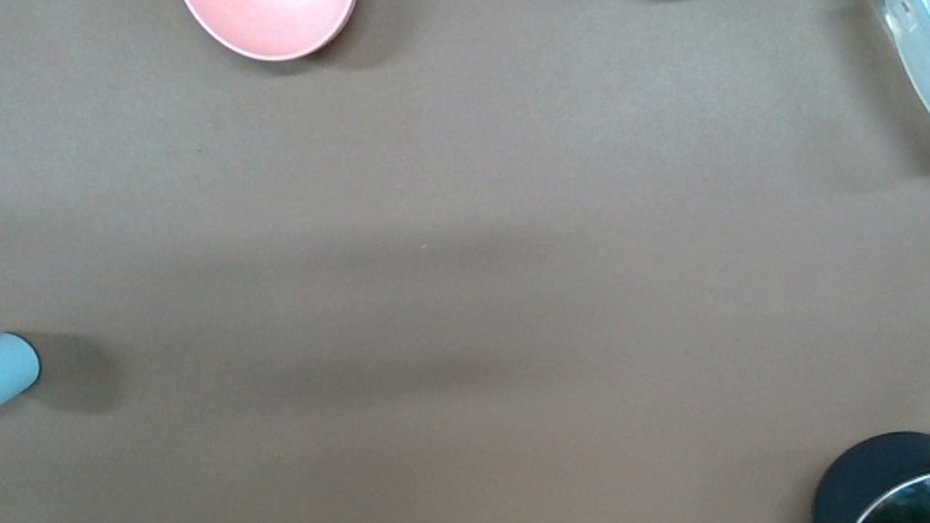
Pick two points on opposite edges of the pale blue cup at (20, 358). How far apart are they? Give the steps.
Physical span ≈ 5.1 cm
Edge pixels: (20, 337), (20, 393)
Span in the image = 393 − 337 = 56 px
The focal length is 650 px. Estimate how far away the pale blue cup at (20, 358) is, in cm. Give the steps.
Distance = focal length × physical span ÷ span in the image = 650 × 5.1 ÷ 56 = 59.2 cm
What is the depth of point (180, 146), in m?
0.54
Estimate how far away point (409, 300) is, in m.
0.58
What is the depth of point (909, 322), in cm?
56.5
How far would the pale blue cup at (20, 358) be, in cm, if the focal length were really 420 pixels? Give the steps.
Distance = focal length × physical span ÷ span in the image = 420 × 5.1 ÷ 56 = 38.2 cm
